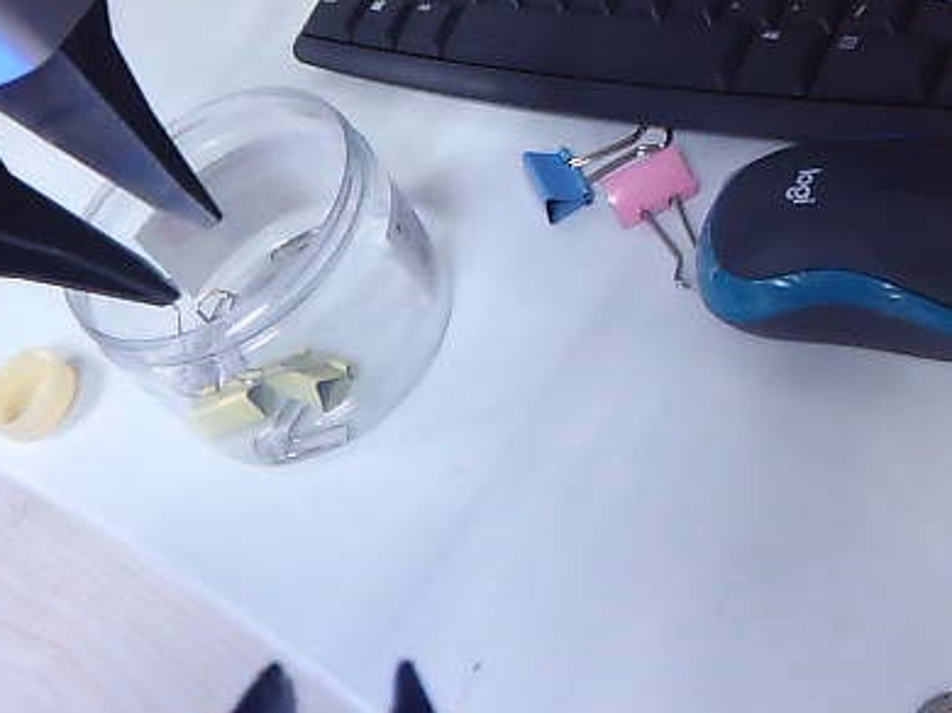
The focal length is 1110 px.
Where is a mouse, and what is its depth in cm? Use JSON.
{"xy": [938, 247], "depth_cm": 26.3}
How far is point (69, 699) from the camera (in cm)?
39.6
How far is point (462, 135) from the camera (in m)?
0.41
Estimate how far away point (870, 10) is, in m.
0.33
